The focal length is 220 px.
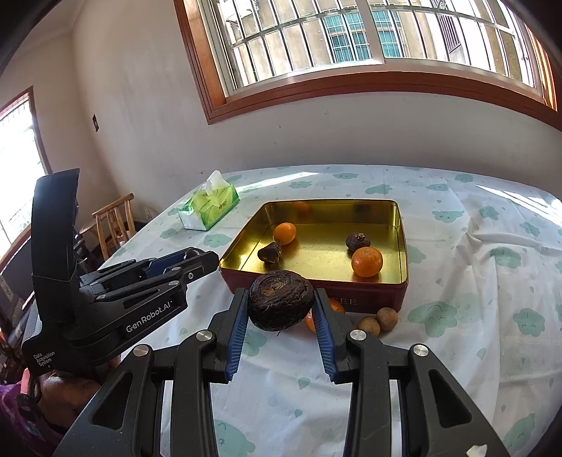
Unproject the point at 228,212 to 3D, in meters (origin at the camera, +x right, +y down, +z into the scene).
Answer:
(-0.126, -0.066, 0.515)

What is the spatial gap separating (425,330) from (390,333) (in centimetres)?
4.2

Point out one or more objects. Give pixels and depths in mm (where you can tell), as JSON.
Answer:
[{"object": "tin", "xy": [400, 246]}, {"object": "wrinkled dark brown fruit", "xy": [280, 300], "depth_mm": 105}, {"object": "wooden chair", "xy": [114, 223], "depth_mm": 1094}]

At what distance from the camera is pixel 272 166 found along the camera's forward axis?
872 mm

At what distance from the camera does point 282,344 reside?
218mm

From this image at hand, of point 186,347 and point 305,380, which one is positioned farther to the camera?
point 305,380

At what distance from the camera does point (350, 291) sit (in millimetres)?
210

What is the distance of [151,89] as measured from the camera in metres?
0.879

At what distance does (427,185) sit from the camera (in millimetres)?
413

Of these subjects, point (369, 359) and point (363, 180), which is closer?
point (369, 359)

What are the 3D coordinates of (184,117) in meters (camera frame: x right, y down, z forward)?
(-0.495, -0.629, 0.916)

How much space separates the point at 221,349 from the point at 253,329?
7.21 inches

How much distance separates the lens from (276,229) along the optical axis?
1.153 feet

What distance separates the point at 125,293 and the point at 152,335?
0.207 meters

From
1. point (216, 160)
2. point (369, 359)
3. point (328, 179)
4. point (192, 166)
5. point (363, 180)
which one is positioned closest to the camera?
point (369, 359)

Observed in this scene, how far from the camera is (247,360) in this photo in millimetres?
209

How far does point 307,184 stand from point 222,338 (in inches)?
20.16

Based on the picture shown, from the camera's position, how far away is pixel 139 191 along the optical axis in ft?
5.538
